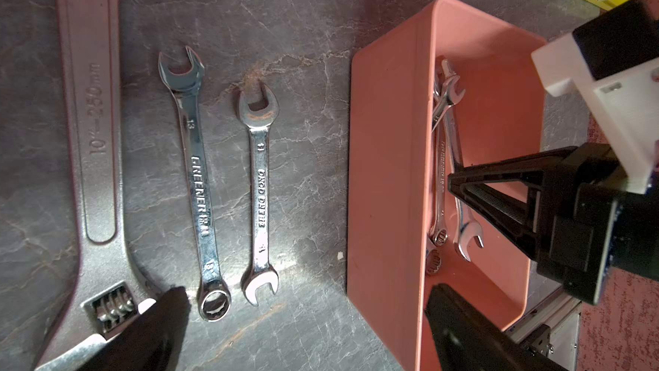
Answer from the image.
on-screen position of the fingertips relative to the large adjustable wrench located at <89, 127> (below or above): below
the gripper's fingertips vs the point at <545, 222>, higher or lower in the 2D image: lower
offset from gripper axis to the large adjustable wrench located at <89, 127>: left: 11.4 cm and up: 4.1 cm
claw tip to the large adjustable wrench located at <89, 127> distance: 13.6 cm
